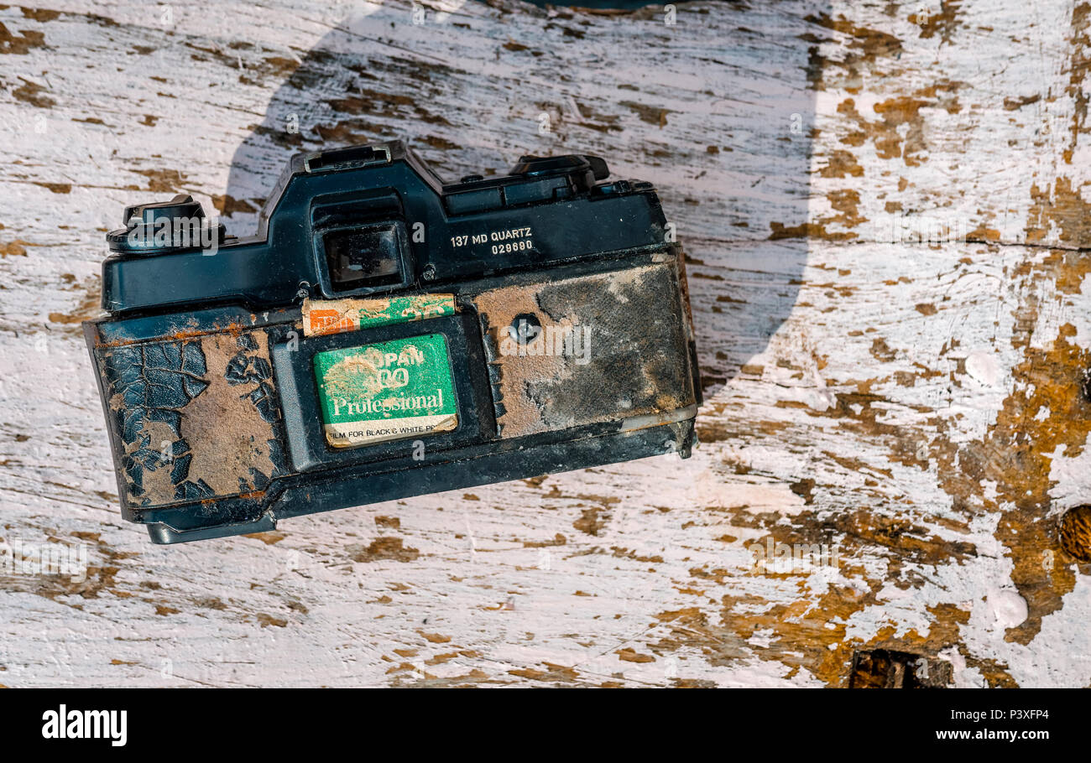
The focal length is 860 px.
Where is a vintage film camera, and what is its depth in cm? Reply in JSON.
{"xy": [389, 338], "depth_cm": 20.1}
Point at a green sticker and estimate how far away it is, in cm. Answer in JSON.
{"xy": [386, 391], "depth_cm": 20.2}
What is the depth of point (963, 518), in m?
0.256
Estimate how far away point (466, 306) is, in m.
0.202
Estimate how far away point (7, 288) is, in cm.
24.7
